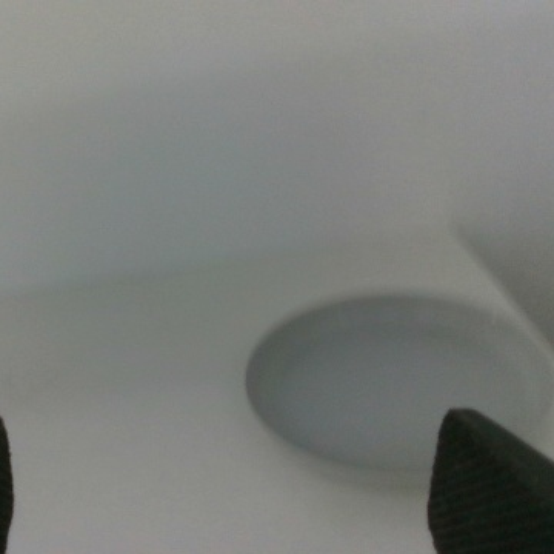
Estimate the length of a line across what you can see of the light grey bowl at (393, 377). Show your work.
Actual size ~ 17.8 cm
Edges: (245, 381), (553, 381)
Size in the image = 553 - 245 = 308 px
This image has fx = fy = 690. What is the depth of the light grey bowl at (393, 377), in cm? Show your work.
Distance from the camera = focal length * actual size / size in the image = 690 * 17.8 / 308 = 39.9 cm
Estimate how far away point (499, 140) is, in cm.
59.5
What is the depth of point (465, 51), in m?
0.557
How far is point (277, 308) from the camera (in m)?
0.534
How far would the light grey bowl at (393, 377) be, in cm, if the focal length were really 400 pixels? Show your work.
Distance from the camera = focal length * actual size / size in the image = 400 * 17.8 / 308 = 23.1 cm
